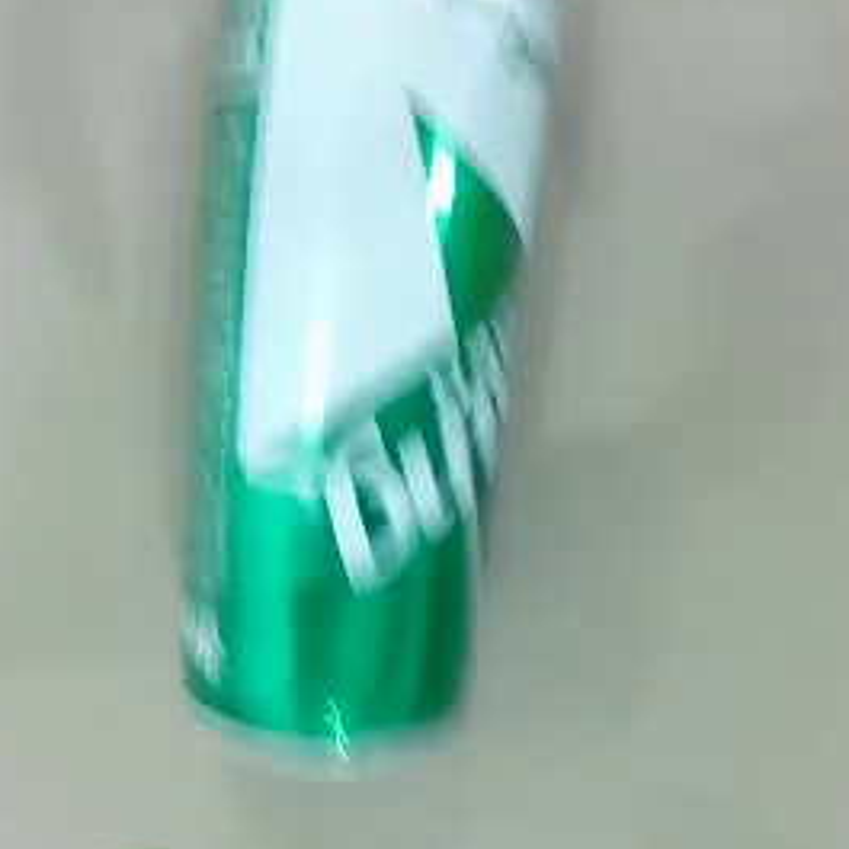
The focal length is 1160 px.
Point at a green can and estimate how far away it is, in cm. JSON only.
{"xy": [389, 40], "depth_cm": 14.5}
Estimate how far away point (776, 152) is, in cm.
20.7
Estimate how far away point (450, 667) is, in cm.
19.0
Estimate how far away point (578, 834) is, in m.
0.258
